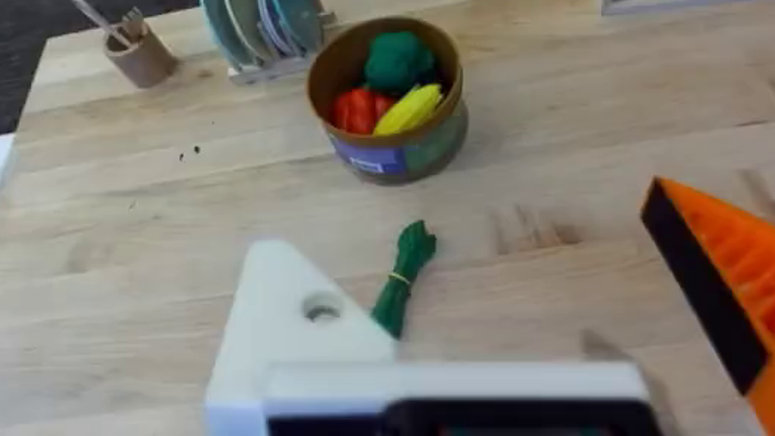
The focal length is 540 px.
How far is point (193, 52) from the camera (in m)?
0.683
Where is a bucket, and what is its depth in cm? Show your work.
Pixel: (394, 159)
Opposite edges: (374, 19), (401, 183)
Apparent size = sqrt((401 - 374)**2 + (183 - 19)**2) = 166 px
Physical size ~ 15.7 cm
Distance = focal length * physical size / apparent size = 540 * 15.7 / 166 = 51.1 cm
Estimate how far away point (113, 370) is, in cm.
49.0
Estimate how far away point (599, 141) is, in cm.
51.4
